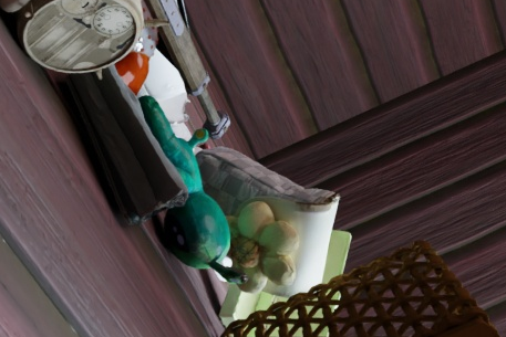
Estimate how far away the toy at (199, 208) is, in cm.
91.7
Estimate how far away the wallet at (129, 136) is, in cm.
78.6
